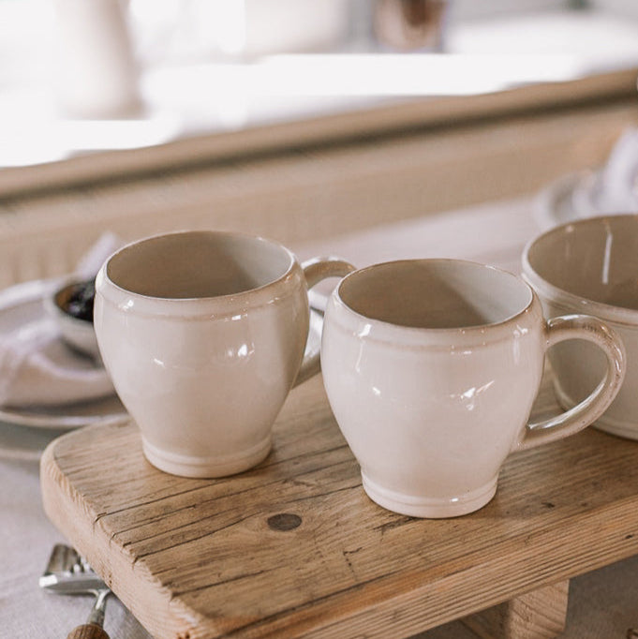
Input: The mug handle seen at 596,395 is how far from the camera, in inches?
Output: 25.9
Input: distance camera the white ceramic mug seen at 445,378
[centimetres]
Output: 60.8
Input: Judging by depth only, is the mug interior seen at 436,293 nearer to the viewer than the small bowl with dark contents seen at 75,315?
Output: Yes
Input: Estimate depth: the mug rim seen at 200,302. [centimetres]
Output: 63.7
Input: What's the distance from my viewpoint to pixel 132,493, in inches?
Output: 26.9
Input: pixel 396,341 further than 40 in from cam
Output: No
